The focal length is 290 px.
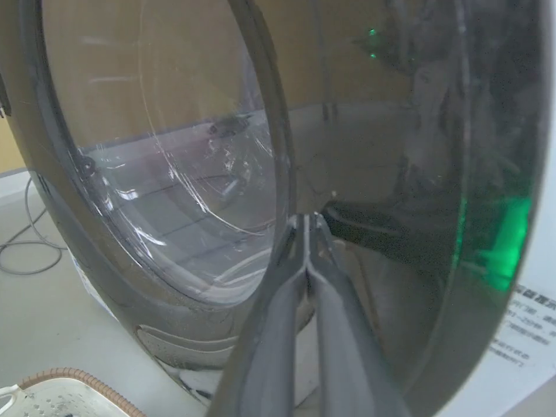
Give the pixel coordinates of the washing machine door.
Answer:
[408,174]

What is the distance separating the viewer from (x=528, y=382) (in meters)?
0.12

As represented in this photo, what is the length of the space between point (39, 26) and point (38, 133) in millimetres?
103

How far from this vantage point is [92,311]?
61.0 centimetres

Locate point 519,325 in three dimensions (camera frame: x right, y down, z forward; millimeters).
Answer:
(106, 52, 115)

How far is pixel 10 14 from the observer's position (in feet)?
0.79

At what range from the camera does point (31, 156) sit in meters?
0.31

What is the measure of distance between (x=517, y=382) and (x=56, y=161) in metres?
0.41

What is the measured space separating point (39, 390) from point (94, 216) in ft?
0.79

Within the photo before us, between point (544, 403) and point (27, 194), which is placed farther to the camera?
point (27, 194)

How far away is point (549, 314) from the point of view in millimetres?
107

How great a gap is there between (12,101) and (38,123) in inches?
1.21

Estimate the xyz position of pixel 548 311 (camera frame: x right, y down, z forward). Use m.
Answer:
(0.112, 0.043, 0.106)

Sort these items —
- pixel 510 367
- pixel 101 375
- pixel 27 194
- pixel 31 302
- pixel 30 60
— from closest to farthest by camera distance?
pixel 510 367
pixel 30 60
pixel 101 375
pixel 31 302
pixel 27 194

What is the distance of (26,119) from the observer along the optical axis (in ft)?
0.96

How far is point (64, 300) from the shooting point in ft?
2.08

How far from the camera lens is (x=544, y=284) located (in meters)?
0.10

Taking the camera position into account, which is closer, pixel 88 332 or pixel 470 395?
pixel 470 395
